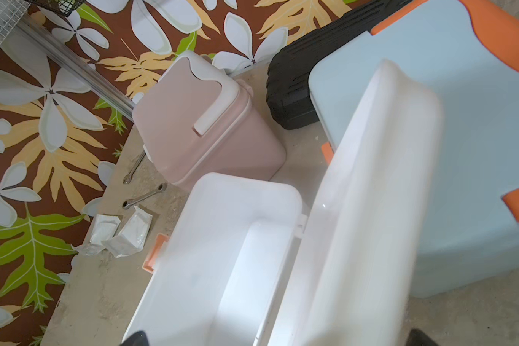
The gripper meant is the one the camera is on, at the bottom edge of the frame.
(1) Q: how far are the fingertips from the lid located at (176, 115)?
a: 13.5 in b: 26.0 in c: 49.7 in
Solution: a: 13.5 in
